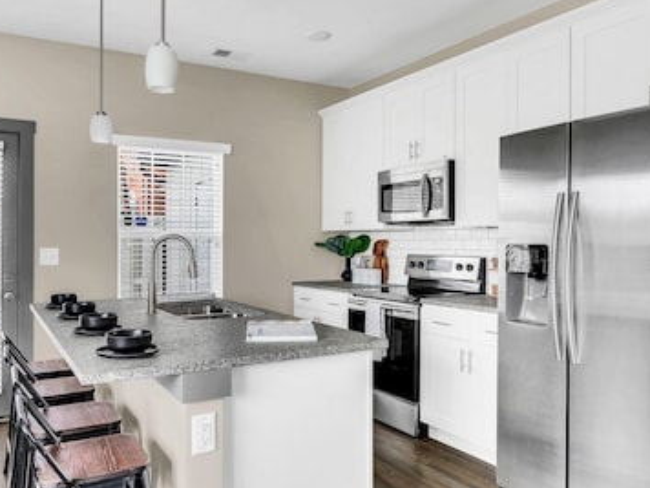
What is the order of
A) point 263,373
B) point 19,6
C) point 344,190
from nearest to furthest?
point 263,373 < point 19,6 < point 344,190

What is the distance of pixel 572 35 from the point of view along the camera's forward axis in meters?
3.37

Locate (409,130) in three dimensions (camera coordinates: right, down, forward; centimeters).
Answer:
(63, -85, 451)

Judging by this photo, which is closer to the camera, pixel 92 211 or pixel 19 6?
pixel 19 6

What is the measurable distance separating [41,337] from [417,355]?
2.71 m

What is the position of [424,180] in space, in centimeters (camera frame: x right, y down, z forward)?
(70, -45, 427)

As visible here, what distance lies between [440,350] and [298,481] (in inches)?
74.6

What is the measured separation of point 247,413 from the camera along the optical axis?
1994mm

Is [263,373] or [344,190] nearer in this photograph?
[263,373]

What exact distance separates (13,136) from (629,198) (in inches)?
155

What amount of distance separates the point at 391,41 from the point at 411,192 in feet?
3.74

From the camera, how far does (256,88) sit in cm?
525

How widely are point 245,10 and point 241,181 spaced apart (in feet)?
5.40

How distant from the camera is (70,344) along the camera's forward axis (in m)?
2.12

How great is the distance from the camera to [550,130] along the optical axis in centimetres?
279

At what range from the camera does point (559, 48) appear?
343 centimetres

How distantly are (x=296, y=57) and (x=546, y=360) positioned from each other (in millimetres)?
3145

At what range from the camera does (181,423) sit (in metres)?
1.84

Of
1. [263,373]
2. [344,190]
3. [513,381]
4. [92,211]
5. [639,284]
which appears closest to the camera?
[263,373]

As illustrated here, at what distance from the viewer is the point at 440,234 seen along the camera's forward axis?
15.3 feet

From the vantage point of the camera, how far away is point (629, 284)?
8.02 ft

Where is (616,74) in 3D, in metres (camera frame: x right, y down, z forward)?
(1.49, -0.87, 3.15)
